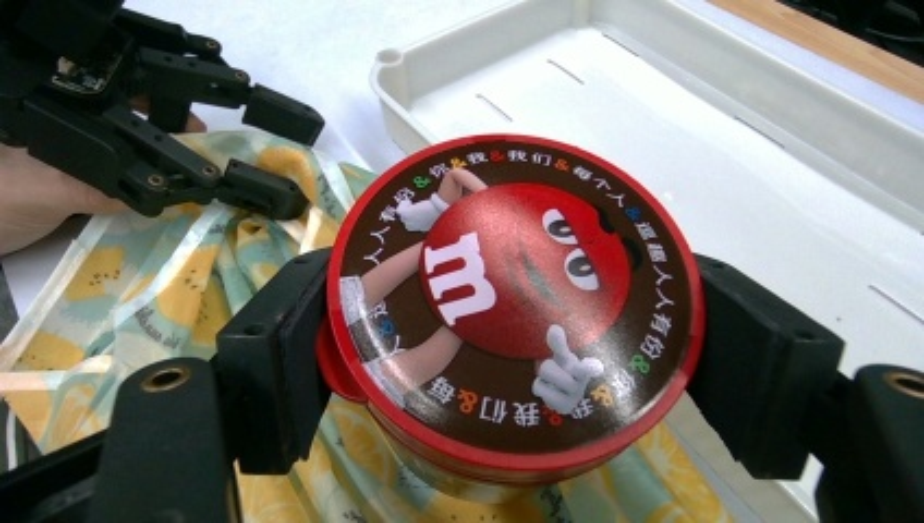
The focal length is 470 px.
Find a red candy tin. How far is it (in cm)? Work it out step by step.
Position in the image: (513, 297)
Edges: (381, 176), (635, 439)
Apparent size = √((635 - 381)² + (439 - 176)²) = 366 px
Real size ≈ 6.7 cm
Distance from the camera = focal length × real size / apparent size = 470 × 6.7 / 366 = 8.6 cm
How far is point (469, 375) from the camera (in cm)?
7.9
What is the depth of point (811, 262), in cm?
23.7
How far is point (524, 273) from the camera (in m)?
0.09
